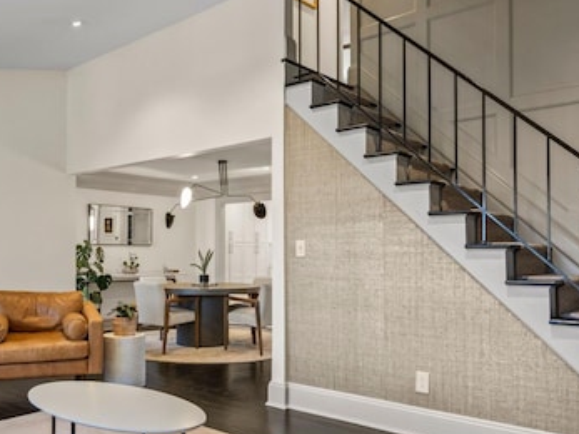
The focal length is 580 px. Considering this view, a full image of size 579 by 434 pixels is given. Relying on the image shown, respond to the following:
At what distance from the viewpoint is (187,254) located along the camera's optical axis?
9.82 metres

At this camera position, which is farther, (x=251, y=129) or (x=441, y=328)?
(x=251, y=129)

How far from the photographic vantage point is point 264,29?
14.4 feet

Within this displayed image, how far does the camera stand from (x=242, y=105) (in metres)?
4.51

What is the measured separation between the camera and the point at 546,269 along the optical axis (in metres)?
4.00

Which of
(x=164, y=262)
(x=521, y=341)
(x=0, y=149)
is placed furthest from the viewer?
(x=164, y=262)

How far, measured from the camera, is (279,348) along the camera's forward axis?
13.9ft

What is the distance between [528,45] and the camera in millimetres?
4303

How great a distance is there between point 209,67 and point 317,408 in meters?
2.74

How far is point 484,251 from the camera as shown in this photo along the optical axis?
3.52m

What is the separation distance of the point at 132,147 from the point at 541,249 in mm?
3481

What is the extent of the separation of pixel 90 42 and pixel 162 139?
110cm

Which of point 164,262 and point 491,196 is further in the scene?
point 164,262

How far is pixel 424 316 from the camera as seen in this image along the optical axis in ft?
12.1

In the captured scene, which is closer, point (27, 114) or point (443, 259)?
point (443, 259)

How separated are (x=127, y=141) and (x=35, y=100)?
1.27m

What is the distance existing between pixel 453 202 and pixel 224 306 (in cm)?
323

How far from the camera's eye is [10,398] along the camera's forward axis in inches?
167

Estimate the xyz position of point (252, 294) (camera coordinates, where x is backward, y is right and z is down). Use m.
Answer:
(-6.51, -0.42, 0.87)

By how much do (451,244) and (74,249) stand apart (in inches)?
163

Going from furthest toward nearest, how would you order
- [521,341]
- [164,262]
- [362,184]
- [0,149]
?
[164,262]
[0,149]
[362,184]
[521,341]

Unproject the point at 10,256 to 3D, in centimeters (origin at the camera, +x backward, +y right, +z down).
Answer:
(-559, -282, 39)

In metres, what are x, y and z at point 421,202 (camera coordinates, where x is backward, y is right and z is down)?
(-3.73, 0.79, -0.08)
